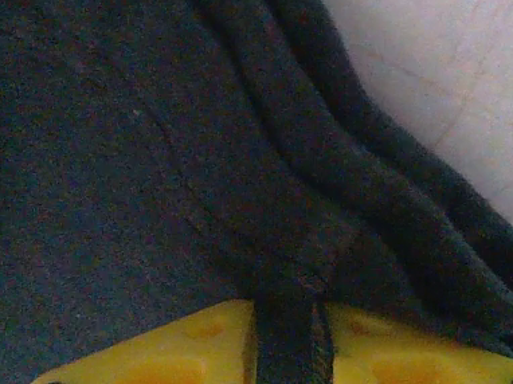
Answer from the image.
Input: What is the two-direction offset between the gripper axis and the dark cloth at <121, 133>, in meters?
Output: left: 0.026 m; up: 0.035 m
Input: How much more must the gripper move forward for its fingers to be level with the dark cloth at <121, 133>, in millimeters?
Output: 5 mm
